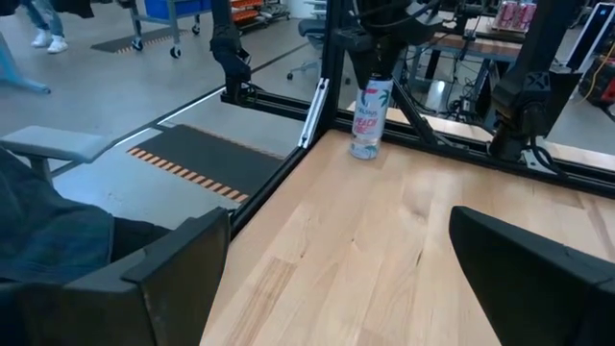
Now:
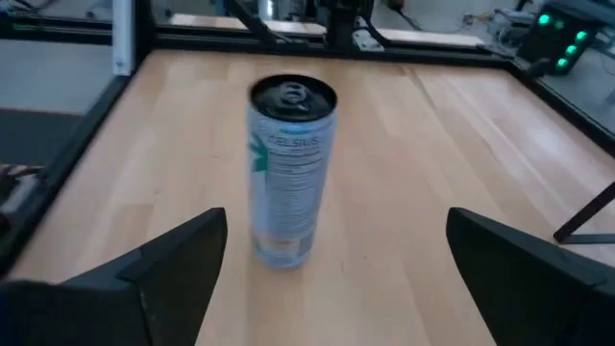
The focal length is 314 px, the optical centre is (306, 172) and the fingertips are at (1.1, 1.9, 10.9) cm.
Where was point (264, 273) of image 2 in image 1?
out of view
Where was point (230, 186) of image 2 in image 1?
[358, 273]
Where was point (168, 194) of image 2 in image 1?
[309, 262]
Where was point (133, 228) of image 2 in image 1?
[277, 281]
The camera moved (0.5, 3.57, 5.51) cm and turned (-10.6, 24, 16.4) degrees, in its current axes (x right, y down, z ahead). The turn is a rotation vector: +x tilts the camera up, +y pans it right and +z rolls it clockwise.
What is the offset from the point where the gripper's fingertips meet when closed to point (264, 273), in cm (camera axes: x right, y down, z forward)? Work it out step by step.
In image 1: out of view, so can't triangulate
Depth ~ 26.8 cm
Right of the camera = (x - centre x) * depth / focal length = (264 - 306) * 26.8 / 314 = -3.6 cm
Down from the camera = (y - centre y) * depth / focal length = (273 - 172) * 26.8 / 314 = 8.6 cm
Offset = (right, down, depth) - fingertips = (-3.6, 8.6, 26.8) - (1.1, 1.9, 10.9) = (-4.7, 6.7, 15.9) cm
Between the fingers? no
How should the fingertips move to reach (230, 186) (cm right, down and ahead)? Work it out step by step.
In image 1: (358, 273)
Lens distortion: small
Corrected for the turn = (358, 273) rotated by (10.6, -24, -16.4) degrees = (244, 213)
Shift in y = 213 - 186 = 27 px
Pixels from centre = 213 - 172 = 41 px
Depth = (focal length * move down - pixels from centre * move ahead) / shift = (314 * 3.57 - 41 * 5.51) / 27 = (1120.98 - 225.91) / 27 = 895.07 / 27 = 33.2 cm
Right of the camera = (x - centre x) * depth / focal length = (230 - 306) * 33.2 / 314 = -8.0 cm
Down from the camera = (y - centre y) * depth / focal length = (186 - 172) * 33.2 / 314 = 1.5 cm
Offset = (right, down, depth) - fingertips = (-8.0, 1.5, 33.2) - (1.1, 1.9, 10.9) = (-9.1, -0.4, 22.3) cm
Between the fingers? no
